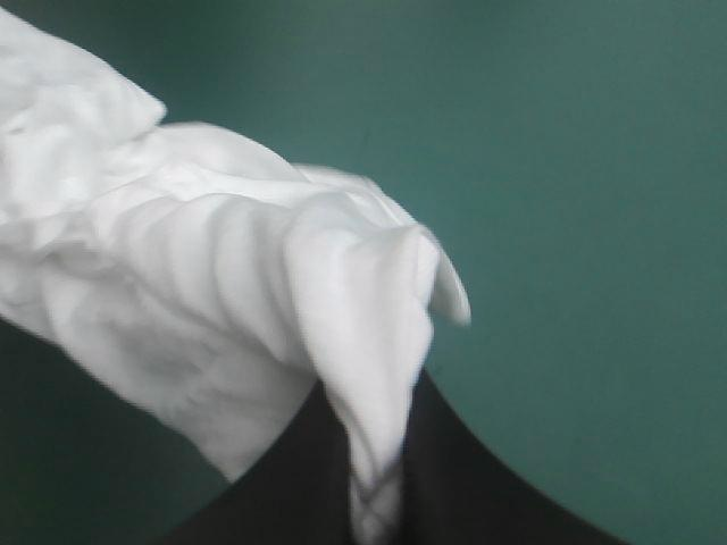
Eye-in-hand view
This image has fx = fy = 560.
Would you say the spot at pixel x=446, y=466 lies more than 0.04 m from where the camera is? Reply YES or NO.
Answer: YES
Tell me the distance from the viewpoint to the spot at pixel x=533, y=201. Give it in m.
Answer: about 0.370 m
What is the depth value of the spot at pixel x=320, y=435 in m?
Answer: about 0.085 m
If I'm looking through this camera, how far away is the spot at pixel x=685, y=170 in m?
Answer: about 0.384 m
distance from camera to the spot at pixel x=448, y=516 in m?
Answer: about 0.064 m
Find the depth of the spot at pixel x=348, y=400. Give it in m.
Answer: about 0.095 m
